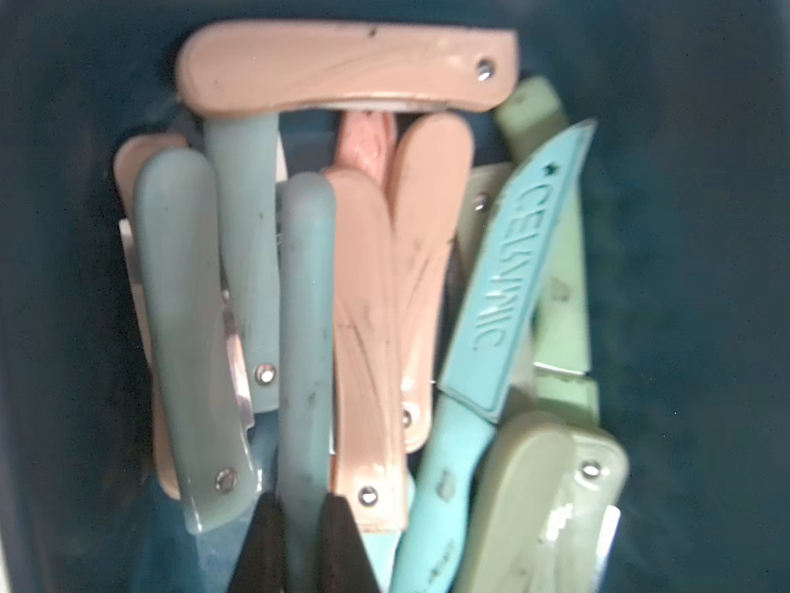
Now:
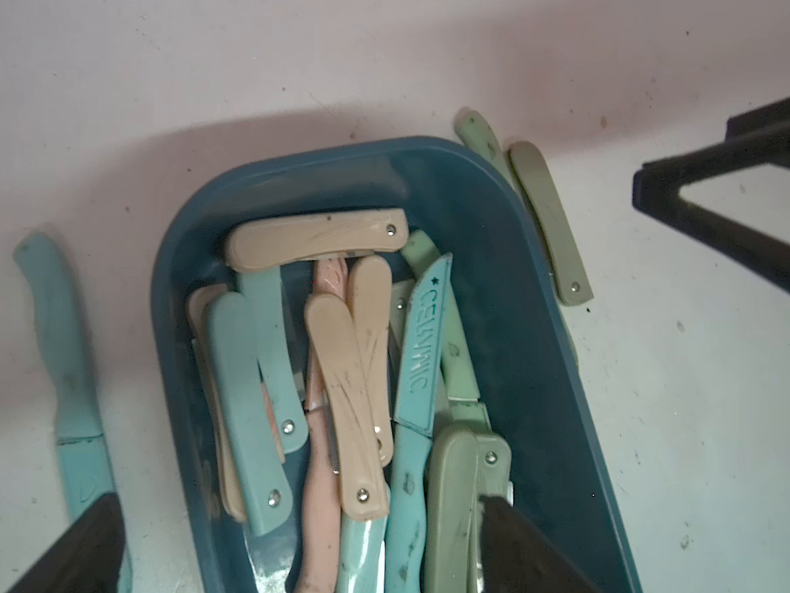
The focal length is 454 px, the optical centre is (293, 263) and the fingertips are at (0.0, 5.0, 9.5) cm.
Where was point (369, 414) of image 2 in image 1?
[397, 376]
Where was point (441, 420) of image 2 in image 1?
[517, 398]
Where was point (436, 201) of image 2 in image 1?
[577, 28]
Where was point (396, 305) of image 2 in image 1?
[472, 204]
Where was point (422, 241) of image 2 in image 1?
[538, 98]
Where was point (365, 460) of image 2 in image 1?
[380, 446]
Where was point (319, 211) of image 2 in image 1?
[356, 19]
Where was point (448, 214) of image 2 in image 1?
[595, 53]
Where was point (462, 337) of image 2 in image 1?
[579, 272]
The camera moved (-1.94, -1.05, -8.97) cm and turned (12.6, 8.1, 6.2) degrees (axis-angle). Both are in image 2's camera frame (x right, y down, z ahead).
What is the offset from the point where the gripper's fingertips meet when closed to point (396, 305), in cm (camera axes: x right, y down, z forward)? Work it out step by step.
Same point in image 1: (472, 204)
Lens distortion: small, but non-square pixels can throw off triangulation
Estimated depth: about 23.7 cm
Right of the camera: about 5.4 cm
Down from the camera: about 2.0 cm
From the fingertips = (right, down, depth) - fingertips = (5.4, 2.0, 23.7) - (0.0, 5.0, 9.5) = (5.4, -3.0, 14.2) cm
Between the fingers? no
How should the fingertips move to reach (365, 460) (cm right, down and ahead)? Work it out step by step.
Same point in image 1: (380, 446)
Lens distortion: small
Corrected for the turn = (380, 446) rotated by (-12.6, -8.1, -6.2) degrees = (348, 561)
Disparity in y = 561 - 460 = 101 px
Pixels from centre = 561 - 263 = 298 px
Depth = (focal length * move down - pixels from centre * move ahead) / disparity = (454 * (-1.05) - 298 * (-8.97)) / 101 = (-476.7 - (-2673.06)) / 101 = 2196.36 / 101 = 21.7 cm
Right of the camera: about 3.4 cm
Down from the camera: about 8.8 cm
From the fingertips = (right, down, depth) - fingertips = (3.4, 8.8, 21.7) - (0.0, 5.0, 9.5) = (3.4, 3.8, 12.2) cm
Between the fingers? no
